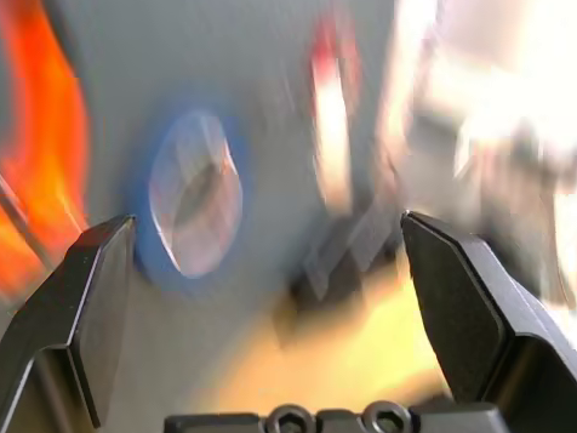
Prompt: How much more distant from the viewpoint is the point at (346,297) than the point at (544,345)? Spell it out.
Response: Forty-three centimetres.

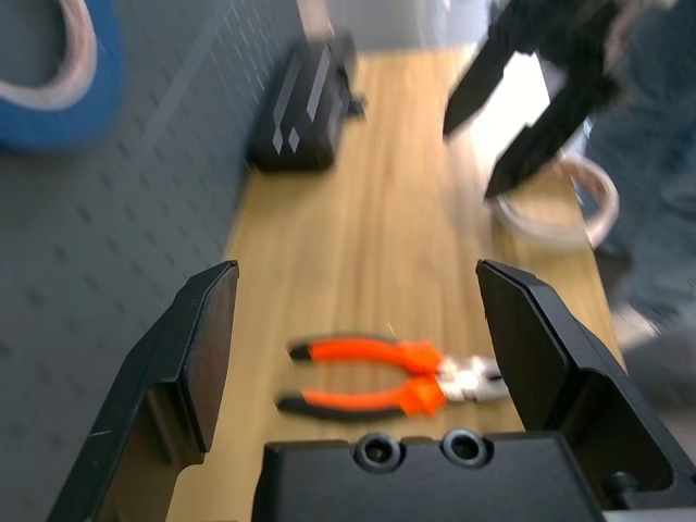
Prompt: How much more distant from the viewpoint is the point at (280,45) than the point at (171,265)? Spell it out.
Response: Twenty-one centimetres.

